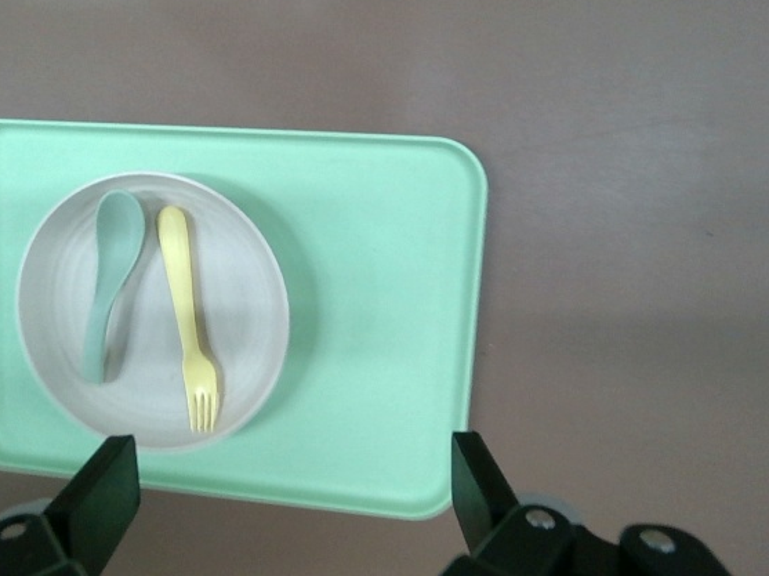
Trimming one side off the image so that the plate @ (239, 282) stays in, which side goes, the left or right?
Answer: Right.
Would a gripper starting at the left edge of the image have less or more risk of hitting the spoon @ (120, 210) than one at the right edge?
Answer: More.
